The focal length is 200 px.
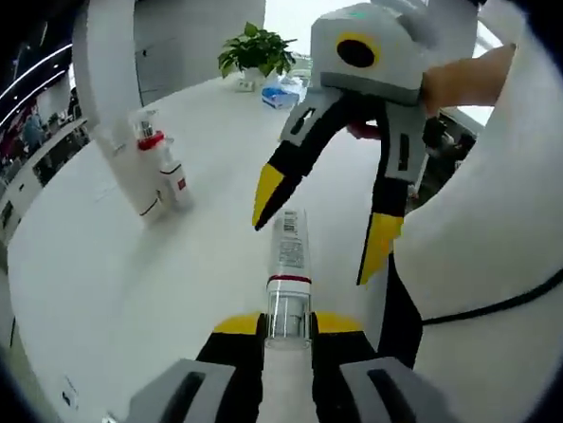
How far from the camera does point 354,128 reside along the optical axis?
0.158 metres

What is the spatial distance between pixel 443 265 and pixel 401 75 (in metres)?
0.298

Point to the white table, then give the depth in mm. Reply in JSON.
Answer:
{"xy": [142, 285], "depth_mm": 211}

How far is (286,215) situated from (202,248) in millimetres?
152

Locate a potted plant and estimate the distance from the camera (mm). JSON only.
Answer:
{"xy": [253, 52], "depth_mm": 698}

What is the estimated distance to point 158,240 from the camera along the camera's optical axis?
0.261 meters

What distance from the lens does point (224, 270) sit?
0.239 metres

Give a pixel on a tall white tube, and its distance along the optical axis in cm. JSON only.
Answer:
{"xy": [138, 182], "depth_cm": 22.9}

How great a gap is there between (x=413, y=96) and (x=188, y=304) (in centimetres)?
29.3

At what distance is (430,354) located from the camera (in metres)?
0.154

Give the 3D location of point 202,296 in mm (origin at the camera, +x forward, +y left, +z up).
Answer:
(213, 96, -101)

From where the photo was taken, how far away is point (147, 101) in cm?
244.0

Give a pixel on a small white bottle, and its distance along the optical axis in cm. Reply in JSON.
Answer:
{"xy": [175, 180], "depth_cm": 25.7}

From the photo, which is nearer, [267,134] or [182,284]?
[182,284]

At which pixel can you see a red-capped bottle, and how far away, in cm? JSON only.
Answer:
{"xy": [152, 166], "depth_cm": 24.0}

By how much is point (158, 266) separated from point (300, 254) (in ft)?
0.696

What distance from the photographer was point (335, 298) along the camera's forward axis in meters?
0.221

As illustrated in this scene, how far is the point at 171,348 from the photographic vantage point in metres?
0.162

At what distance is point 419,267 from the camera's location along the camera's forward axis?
0.792ft

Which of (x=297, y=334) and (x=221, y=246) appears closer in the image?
(x=297, y=334)

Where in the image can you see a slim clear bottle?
[289, 256]

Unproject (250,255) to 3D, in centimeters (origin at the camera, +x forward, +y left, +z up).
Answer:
(25.7, 4.1, -5.8)

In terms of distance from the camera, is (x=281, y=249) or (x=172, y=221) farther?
(x=172, y=221)
